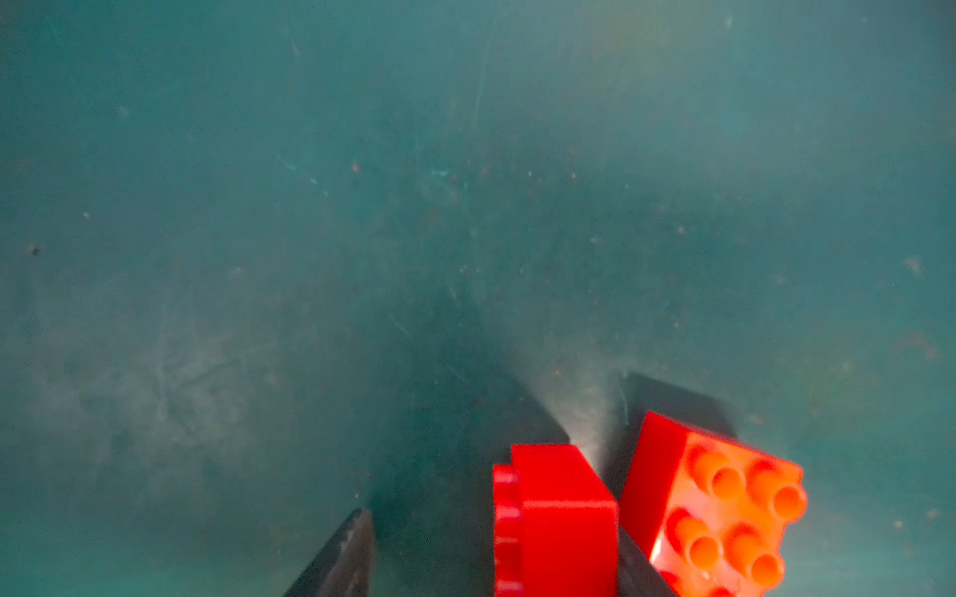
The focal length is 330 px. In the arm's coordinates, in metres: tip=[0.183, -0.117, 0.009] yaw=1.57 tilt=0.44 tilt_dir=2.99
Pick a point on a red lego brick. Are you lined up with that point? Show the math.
Red lego brick: at (555, 506)
Where the gripper would land: (467, 506)
Gap right in the picture ≈ 0.015 m
Gap up in the picture ≈ 0.017 m
Picture right, in the arm's axes = (cos(yaw), sin(yaw)) = (cos(1.57), sin(1.57)) = (0.001, 1.000)
Picture up, in the arm's axes = (-sin(yaw), cos(yaw)) = (-1.000, 0.001)
Move = gap right * picture right + gap up * picture up = 0.015 * (0.001, 1.000) + 0.017 * (-1.000, 0.001) = (-0.017, 0.015) m
New position = tip + move = (0.183, -0.117) + (-0.017, 0.015) = (0.166, -0.102) m
Length of the move = sqrt((-0.017)^2 + 0.015^2) = 0.023 m
Lined up (within 0.02 m)? 0.023 >= 0.02, so no
